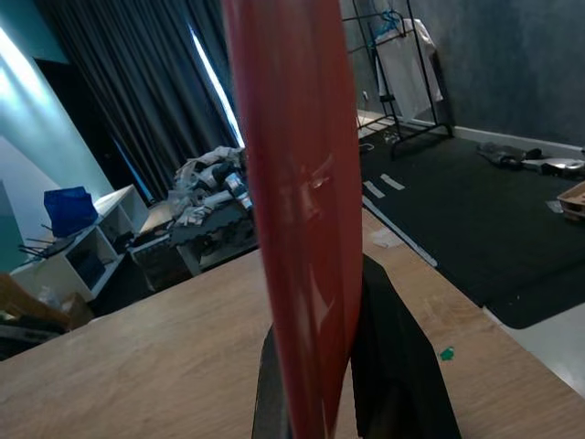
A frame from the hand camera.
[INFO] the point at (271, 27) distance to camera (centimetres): 6.7
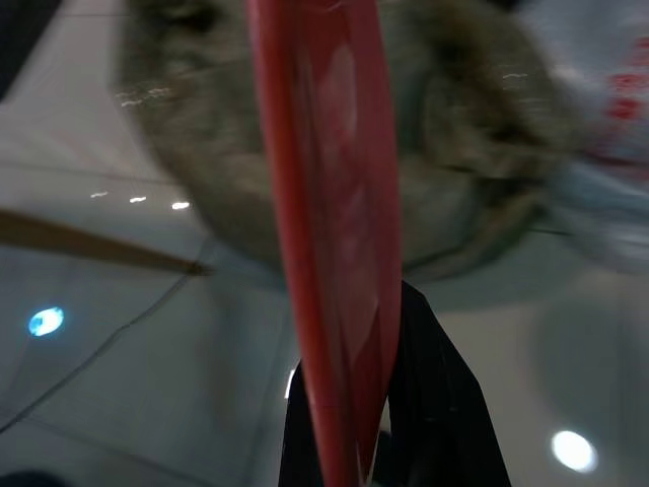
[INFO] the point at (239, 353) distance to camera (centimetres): 84.0
